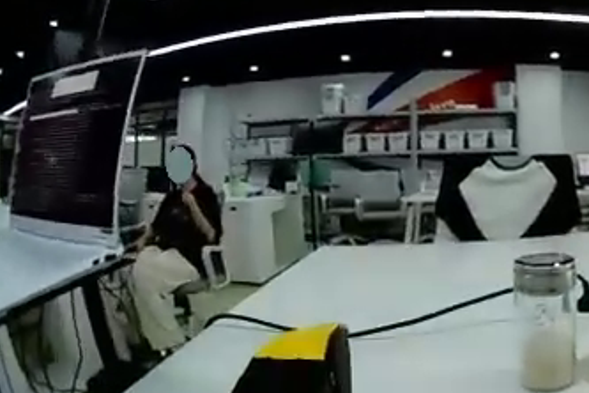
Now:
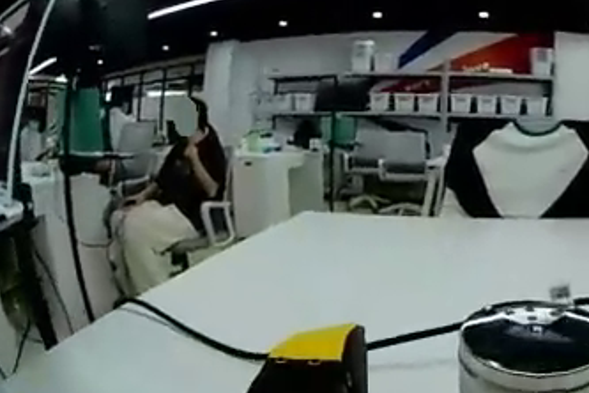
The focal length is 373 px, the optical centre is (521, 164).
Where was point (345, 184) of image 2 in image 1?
[324, 225]
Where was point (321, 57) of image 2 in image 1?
[291, 101]
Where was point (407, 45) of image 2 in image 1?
[375, 86]
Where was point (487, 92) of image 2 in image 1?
[454, 128]
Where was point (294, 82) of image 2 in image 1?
[266, 126]
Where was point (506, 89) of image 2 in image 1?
[473, 124]
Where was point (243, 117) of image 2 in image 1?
[218, 163]
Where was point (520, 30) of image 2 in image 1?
[483, 66]
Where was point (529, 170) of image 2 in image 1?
[508, 200]
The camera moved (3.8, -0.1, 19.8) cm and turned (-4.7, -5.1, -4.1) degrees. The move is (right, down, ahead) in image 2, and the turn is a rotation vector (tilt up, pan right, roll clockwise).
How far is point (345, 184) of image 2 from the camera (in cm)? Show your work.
Same point in image 1: (324, 225)
Lens distortion: too large to triangulate
Depth: about 433.7 cm
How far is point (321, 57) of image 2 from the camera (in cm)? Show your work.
Same point in image 1: (291, 101)
Lens distortion: too large to triangulate
Depth: about 468.5 cm
